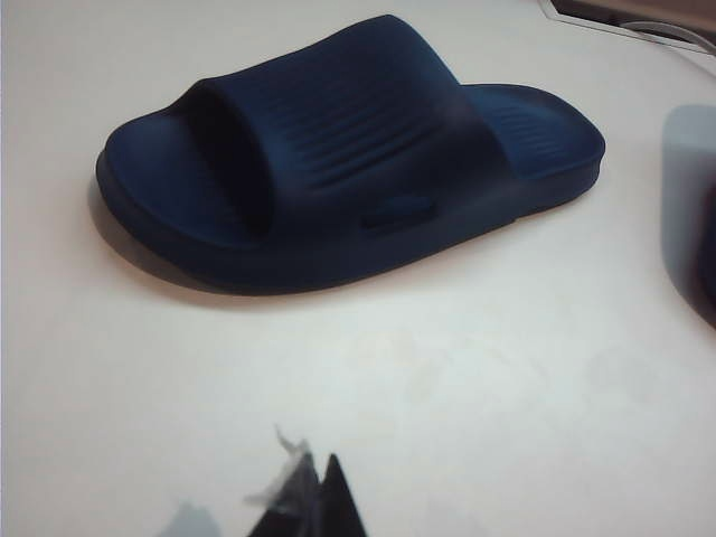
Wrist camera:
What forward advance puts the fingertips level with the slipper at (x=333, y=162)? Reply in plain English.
Approx. 131 millimeters.
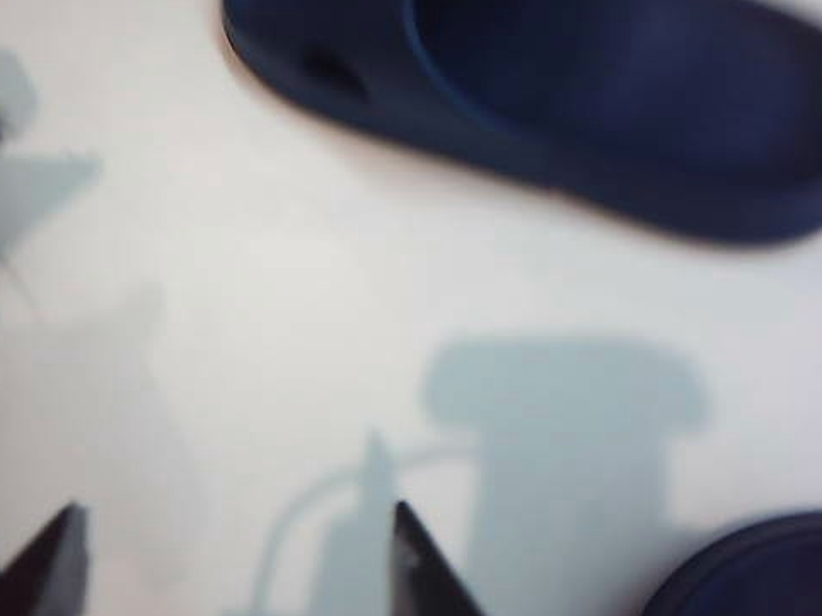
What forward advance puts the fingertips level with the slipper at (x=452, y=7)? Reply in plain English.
Approx. 244 millimeters.
